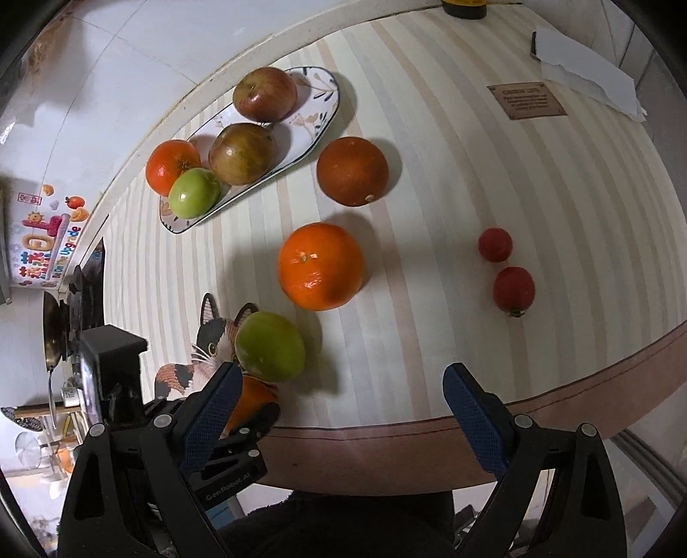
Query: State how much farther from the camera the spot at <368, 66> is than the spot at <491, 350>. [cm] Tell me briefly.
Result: I'd say 5.0 cm.
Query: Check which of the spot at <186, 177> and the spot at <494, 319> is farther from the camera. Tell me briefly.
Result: The farther one is the spot at <186, 177>.
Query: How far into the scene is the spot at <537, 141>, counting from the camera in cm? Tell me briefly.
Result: 15.5 cm.
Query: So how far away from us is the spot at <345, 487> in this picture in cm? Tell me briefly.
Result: The depth is 20.1 cm.
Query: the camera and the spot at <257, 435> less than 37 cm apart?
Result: Yes
